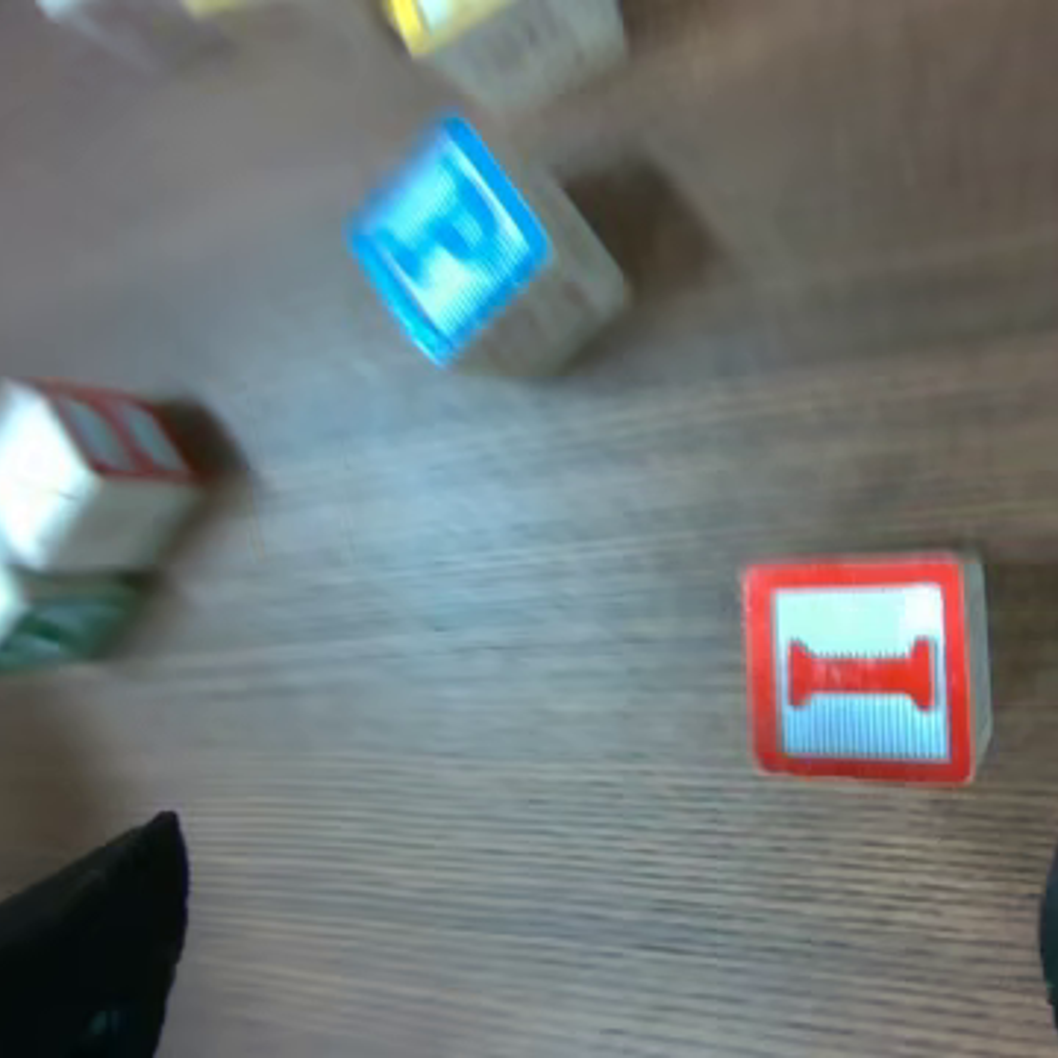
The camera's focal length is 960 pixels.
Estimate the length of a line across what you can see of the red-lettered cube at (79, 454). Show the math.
Real size ≈ 4.2 cm
Opposite edges: (73, 570), (83, 385)
Size in pixels = √((83 - 73)² + (570 - 385)²) = 185 px
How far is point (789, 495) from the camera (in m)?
0.162
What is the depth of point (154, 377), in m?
0.231
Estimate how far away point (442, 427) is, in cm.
19.3
